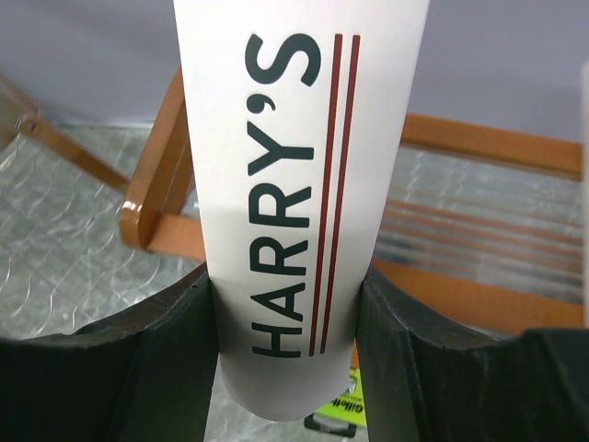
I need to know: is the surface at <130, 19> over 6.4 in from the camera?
Yes
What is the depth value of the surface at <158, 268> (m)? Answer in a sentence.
The camera is separated from the surface at <158, 268> by 0.480 m.
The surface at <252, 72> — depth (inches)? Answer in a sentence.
Relative to the camera, the surface at <252, 72> sits at a depth of 3.2 in.
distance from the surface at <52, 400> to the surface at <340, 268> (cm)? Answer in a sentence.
As the crow flies, the surface at <52, 400> to the surface at <340, 268> is 7.5 cm.
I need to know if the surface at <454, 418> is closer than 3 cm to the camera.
No
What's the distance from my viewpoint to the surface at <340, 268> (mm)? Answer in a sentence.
The surface at <340, 268> is at a depth of 108 mm.
